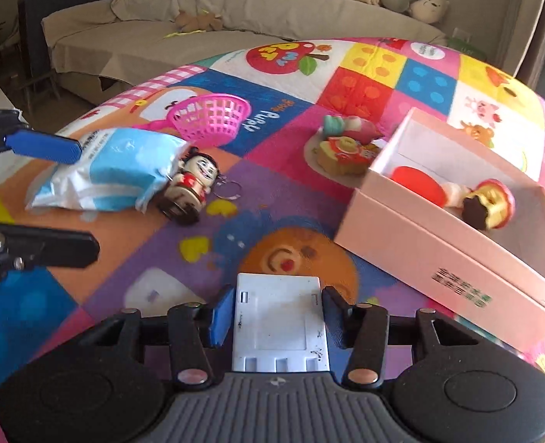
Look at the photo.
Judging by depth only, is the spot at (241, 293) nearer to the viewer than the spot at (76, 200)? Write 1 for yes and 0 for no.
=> 1
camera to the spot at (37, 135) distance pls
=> About 5.3in.
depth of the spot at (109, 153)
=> About 7.1in.
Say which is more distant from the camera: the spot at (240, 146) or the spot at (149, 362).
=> The spot at (240, 146).
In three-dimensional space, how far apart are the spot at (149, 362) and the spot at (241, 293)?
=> About 2.4in.
